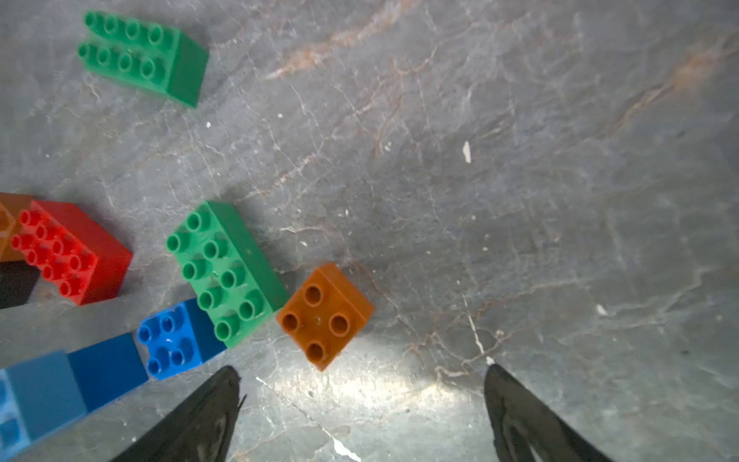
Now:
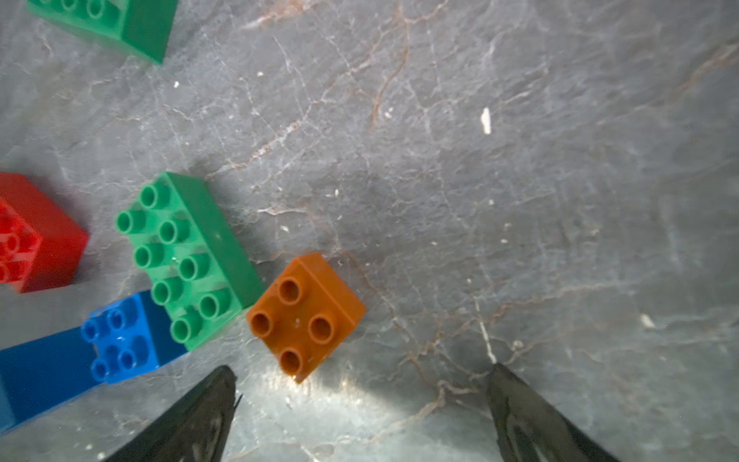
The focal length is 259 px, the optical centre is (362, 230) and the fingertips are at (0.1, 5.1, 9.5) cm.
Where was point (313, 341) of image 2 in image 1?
[333, 335]
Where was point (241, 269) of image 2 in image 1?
[269, 279]
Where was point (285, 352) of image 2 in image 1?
[310, 344]
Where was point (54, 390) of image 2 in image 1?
[114, 386]
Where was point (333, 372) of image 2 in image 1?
[348, 363]
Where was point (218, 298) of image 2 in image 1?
[253, 303]
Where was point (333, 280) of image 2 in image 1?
[347, 285]
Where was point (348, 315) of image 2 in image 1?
[360, 313]
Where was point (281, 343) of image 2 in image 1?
[307, 338]
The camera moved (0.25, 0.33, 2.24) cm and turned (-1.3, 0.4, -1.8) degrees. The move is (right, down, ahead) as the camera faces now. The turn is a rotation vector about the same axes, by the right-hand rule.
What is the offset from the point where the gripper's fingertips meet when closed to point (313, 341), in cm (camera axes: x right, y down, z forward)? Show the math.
In image 1: (333, 335)
Lens distortion: small
Corrected for the turn = (333, 335) rotated by (1.3, -0.4, 1.8) degrees = (328, 327)
Parallax in x = 328 - 313 = 15 px
Pixels from centre = 328 - 362 = -34 px
Depth = (focal length · move right - pixels from centre · move ahead) / parallax = (259 · 0.25 - (-34) · 2.24) / 15 = (64.75 - (-76.16)) / 15 = 140.91 / 15 = 9.4 cm
Right of the camera ≈ -1.7 cm
Down from the camera ≈ 3.8 cm
From the fingertips = (right, down, depth) - fingertips = (-1.7, 3.8, 9.4) - (0.1, 5.1, 9.5) = (-1.8, -1.3, -0.1) cm
Between the fingers? maybe
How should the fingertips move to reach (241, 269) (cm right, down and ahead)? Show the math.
In image 1: (269, 279)
Lens distortion: small
Corrected for the turn = (269, 279) rotated by (1.3, -0.4, 1.8) degrees = (266, 270)
Parallax in x = 266 - 241 = 25 px
Pixels from centre = 266 - 362 = -96 px
Depth = (focal length · move right - pixels from centre · move ahead) / parallax = (259 · 0.25 - (-96) · 2.24) / 25 = (64.75 - (-215.04)) / 25 = 279.79 / 25 = 11.2 cm
Right of the camera = (x - centre x) · depth / focal length = (241 - 362) · 11.2 / 259 = -5.2 cm
Down from the camera = (y - centre y) · depth / focal length = (269 - 230) · 11.2 / 259 = 1.7 cm
From the fingertips = (right, down, depth) - fingertips = (-5.2, 1.7, 11.2) - (0.1, 5.1, 9.5) = (-5.3, -3.4, 1.7) cm
Between the fingers? no
